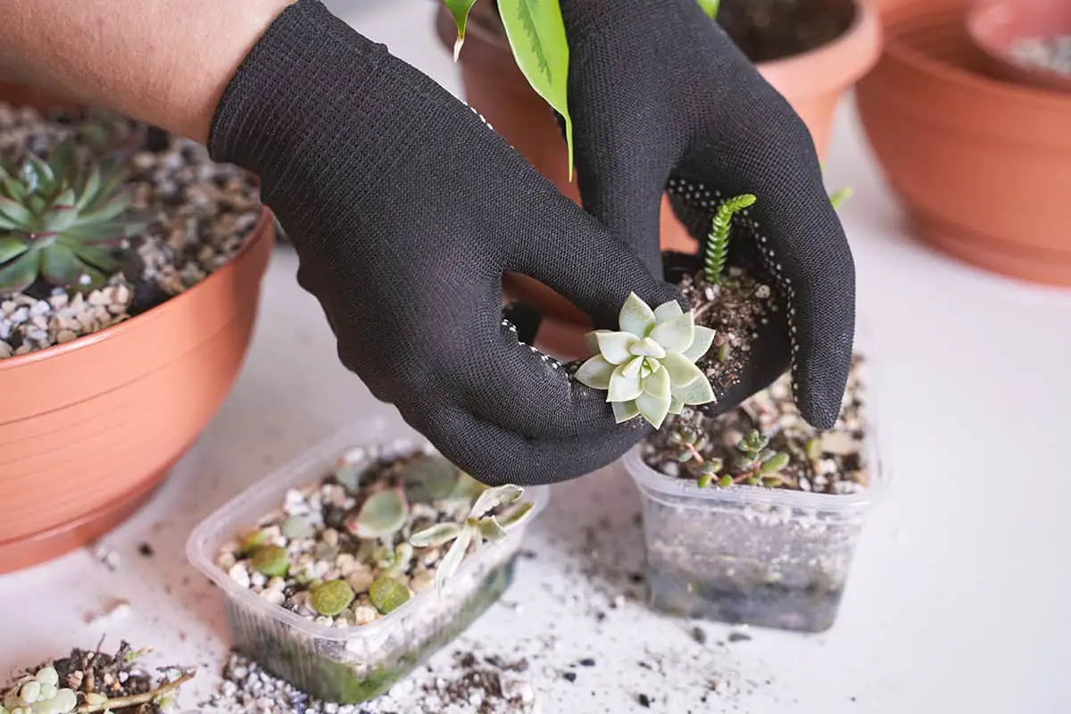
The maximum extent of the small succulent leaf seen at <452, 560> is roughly 26 mm.
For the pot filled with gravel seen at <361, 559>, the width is 95 mm.
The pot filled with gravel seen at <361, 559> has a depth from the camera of 642 mm.
